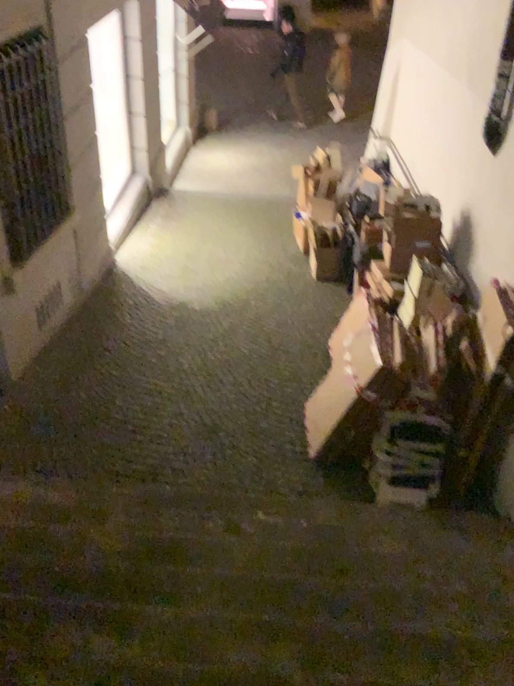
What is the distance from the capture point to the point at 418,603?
9.57ft

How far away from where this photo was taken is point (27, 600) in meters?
2.77

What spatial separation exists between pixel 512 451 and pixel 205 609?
2.23 meters

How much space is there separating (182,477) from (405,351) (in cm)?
161

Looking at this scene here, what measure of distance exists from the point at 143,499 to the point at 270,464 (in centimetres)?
96

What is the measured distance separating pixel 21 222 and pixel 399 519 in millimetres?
3105

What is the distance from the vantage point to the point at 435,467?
4133 mm

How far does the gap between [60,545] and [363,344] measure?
235cm

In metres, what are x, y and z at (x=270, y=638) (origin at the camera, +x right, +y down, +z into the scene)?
(0.05, 1.10, 2.56)

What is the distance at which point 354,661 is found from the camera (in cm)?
245

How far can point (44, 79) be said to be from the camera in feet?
15.1

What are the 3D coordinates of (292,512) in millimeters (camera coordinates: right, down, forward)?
(206, 973, 3944)

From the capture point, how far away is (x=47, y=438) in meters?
4.68

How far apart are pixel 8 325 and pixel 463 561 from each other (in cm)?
328

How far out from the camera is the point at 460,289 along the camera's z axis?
4.82 metres

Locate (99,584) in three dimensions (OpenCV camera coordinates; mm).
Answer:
(-665, 1015, 2925)

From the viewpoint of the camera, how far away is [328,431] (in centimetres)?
442

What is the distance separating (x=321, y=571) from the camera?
3.17 metres
